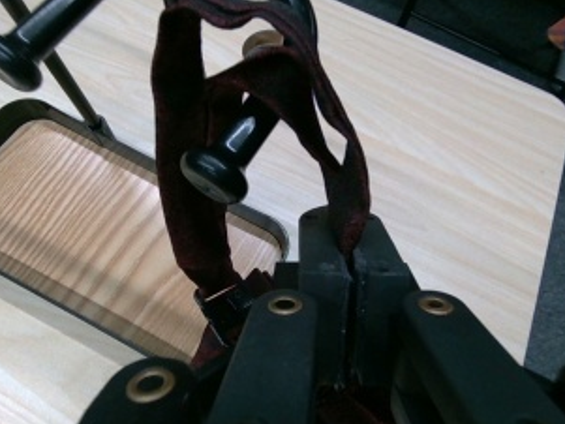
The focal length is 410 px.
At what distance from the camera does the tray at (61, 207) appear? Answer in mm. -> 259 millimeters.
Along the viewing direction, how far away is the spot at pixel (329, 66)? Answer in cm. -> 33.3 centimeters.
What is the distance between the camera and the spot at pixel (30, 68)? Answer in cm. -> 8.1 centimeters.
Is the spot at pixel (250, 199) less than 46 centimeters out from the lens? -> Yes.
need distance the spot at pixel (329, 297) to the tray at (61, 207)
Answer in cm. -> 23.3 centimeters.
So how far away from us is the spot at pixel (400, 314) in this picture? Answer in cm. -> 7.3 centimeters.
